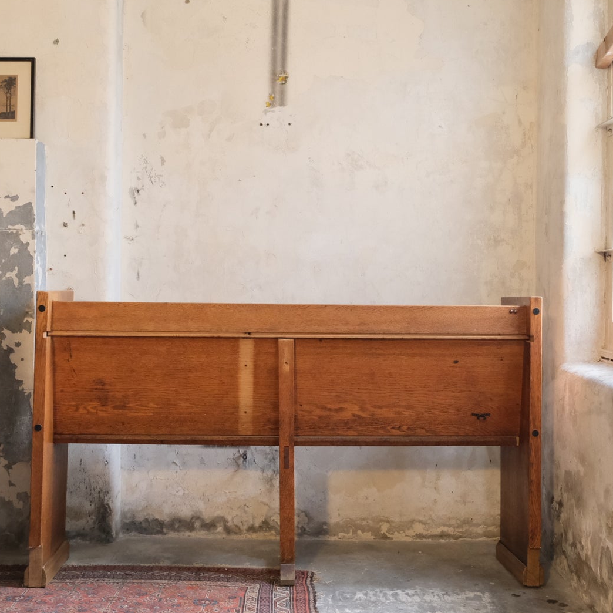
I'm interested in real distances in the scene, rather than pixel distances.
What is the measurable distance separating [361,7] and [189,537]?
2.79 metres

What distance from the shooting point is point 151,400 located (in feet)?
10.4

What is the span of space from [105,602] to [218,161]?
2065mm

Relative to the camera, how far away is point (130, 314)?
313cm

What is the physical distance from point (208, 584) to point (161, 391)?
0.81 m

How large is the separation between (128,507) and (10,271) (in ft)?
4.23

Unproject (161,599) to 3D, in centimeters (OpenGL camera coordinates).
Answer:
(-56, -114, -296)

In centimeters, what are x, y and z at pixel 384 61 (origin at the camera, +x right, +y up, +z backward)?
(40, 124, -373)

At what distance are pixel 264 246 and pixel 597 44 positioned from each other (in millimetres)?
1816

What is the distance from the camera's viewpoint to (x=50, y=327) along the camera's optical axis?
10.3 feet

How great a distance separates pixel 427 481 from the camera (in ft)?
12.3

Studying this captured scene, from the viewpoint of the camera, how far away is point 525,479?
10.3 ft

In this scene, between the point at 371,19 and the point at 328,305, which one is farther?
the point at 371,19

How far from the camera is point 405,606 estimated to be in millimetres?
2906

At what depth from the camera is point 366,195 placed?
12.3 ft

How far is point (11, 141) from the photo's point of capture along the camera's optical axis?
3558 millimetres

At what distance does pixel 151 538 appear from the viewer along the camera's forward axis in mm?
3754

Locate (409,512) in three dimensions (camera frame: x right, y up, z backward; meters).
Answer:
(0.52, -1.03, -3.76)

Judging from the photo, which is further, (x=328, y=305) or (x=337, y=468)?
(x=337, y=468)

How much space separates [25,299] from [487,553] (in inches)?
97.8
